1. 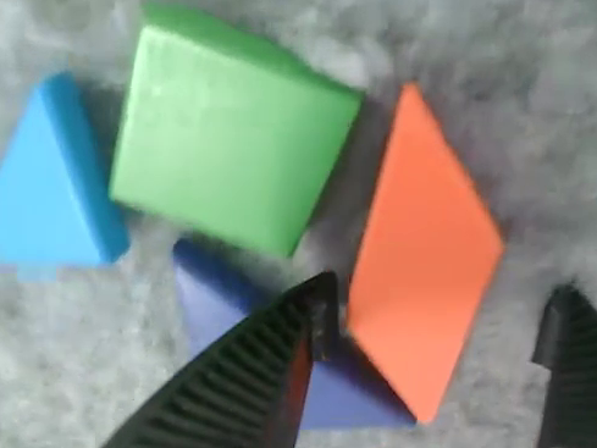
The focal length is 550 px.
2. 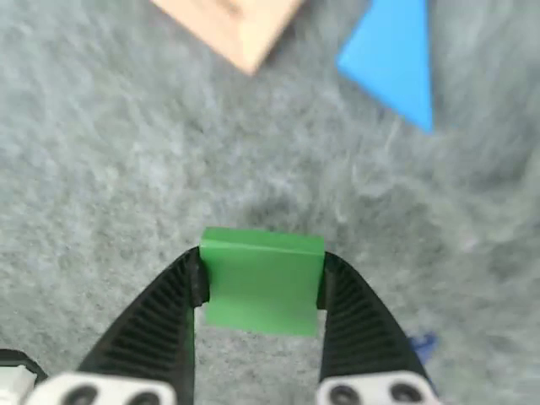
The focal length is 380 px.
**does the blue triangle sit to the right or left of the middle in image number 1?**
left

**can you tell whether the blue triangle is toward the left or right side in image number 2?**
right

